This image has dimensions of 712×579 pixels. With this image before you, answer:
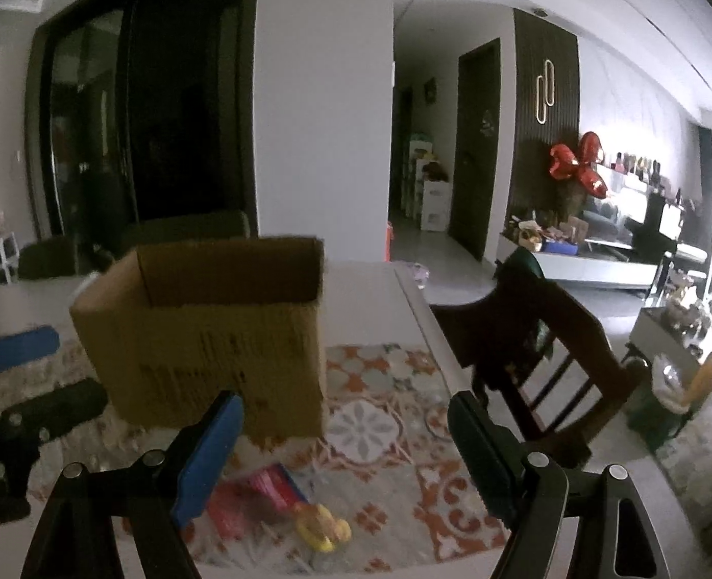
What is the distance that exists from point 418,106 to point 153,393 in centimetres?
466.0

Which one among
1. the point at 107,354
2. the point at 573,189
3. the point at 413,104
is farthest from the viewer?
the point at 413,104

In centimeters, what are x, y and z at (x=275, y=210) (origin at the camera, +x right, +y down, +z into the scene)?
(-36.1, -35.8, 135.9)

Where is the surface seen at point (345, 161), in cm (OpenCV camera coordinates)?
(-4.1, -56.1, 129.6)

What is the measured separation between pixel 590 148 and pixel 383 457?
2.80m

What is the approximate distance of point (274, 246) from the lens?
330 millimetres

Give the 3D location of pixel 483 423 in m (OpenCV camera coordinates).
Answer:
(0.042, 0.043, 0.089)

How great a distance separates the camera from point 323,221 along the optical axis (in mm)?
1411

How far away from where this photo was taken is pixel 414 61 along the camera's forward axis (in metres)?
3.34

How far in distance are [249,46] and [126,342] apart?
1370mm

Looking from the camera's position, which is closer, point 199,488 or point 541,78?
point 199,488

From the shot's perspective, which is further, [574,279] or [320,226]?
[574,279]

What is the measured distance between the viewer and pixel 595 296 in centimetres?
217.8

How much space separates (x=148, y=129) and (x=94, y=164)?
16.12 inches

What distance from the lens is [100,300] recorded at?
0.780 ft

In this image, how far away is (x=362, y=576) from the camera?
0.16 metres

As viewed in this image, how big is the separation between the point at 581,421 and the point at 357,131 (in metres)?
1.30

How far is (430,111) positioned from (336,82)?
3102mm

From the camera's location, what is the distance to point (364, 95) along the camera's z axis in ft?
3.83

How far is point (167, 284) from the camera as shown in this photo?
335mm

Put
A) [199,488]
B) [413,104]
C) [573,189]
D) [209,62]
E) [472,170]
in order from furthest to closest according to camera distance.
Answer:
[413,104], [472,170], [573,189], [209,62], [199,488]

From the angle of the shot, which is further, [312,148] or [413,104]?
[413,104]

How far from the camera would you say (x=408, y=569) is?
6.32 inches
